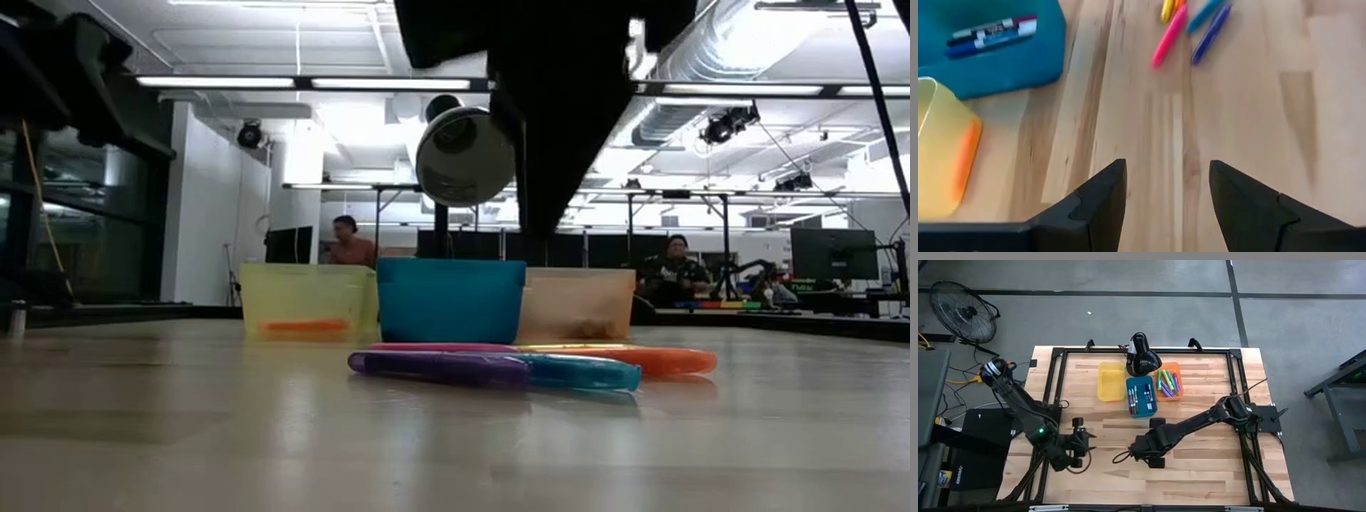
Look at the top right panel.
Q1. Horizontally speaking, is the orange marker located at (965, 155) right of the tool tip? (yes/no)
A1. No.

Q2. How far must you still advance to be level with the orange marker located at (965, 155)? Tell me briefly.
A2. Roughly 13.8 centimetres.

